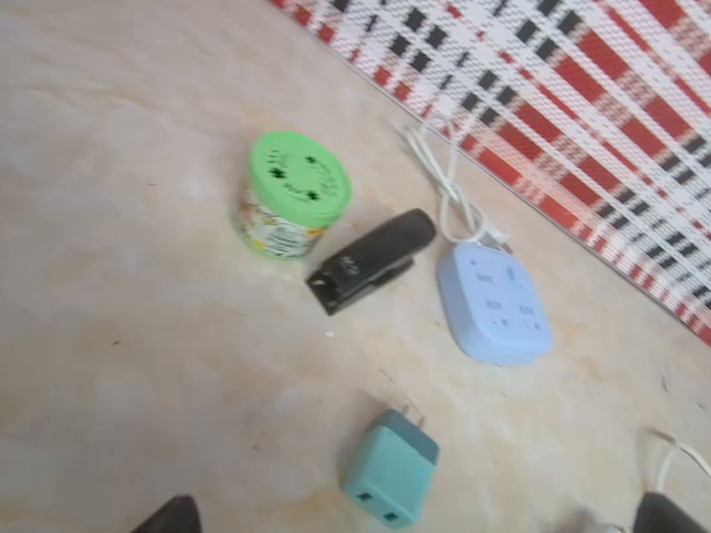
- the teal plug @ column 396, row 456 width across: 1.8in
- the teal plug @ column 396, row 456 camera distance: 9.8in
